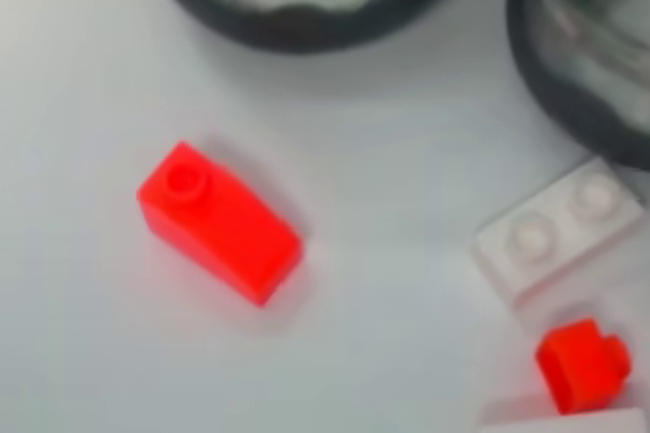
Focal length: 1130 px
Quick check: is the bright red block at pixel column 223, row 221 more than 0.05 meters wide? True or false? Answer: false
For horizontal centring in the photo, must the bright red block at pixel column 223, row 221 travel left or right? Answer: right
